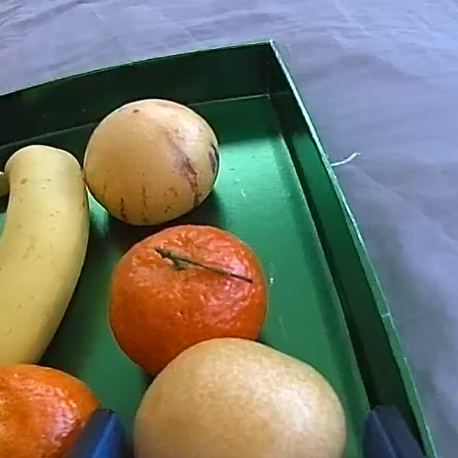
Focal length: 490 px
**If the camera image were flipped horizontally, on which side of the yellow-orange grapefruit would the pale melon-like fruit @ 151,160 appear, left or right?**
right

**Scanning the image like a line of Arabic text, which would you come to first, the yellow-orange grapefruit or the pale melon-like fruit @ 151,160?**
the yellow-orange grapefruit

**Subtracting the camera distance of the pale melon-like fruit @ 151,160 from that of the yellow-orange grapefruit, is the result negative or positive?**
negative

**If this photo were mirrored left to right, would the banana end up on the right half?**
yes

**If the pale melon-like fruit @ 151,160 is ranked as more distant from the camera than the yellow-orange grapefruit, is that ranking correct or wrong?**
correct

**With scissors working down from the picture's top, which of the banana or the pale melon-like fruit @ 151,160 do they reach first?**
the pale melon-like fruit

